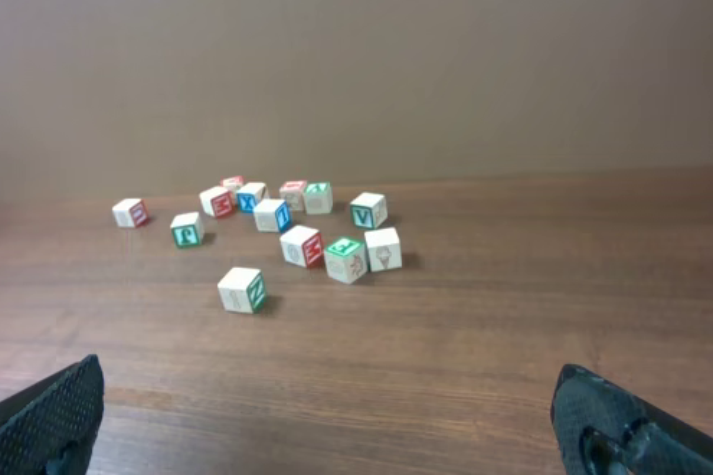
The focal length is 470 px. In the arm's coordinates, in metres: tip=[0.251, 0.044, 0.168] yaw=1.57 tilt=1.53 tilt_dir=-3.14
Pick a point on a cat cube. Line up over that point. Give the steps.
Cat cube: at (343, 254)
Going straight down, the gripper lands: below the picture
Offset right in the picture ≈ -0.011 m
Offset up in the picture ≈ 0.301 m
Picture right, in the arm's axes = (cos(yaw), sin(yaw)) = (cos(1.57), sin(1.57)) = (0.001, 1.000)
Picture up, in the arm's axes = (-sin(yaw), cos(yaw)) = (-1.000, 0.001)
Move = offset right · picture right + offset up · picture up = -0.011 · (0.001, 1.000) + 0.301 · (-1.000, 0.001) = (-0.301, -0.011) m
Goal = tip + move = (0.251, 0.044) + (-0.301, -0.011) = (-0.050, 0.033) m
Length of the move = √((-0.301)² + (-0.011)²) = 0.301 m
Lined up already (within 0.02 m)? 0.301 ≥ 0.02, so no
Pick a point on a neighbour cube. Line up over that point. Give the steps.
Neighbour cube: at (369, 206)
Going straight down, the gripper lands: below the picture
Offset right in the picture ≈ 0.020 m
Offset up in the picture ≈ 0.397 m
Picture right, in the arm's axes = (cos(yaw), sin(yaw)) = (cos(1.57), sin(1.57)) = (0.001, 1.000)
Picture up, in the arm's axes = (-sin(yaw), cos(yaw)) = (-1.000, 0.001)
Move = offset right · picture right + offset up · picture up = 0.020 · (0.001, 1.000) + 0.397 · (-1.000, 0.001) = (-0.397, 0.020) m
Goal = tip + move = (0.251, 0.044) + (-0.397, 0.020) = (-0.146, 0.064) m
Length of the move = √((-0.397)² + 0.020²) = 0.398 m
Lined up already (within 0.02 m)? 0.398 ≥ 0.02, so no
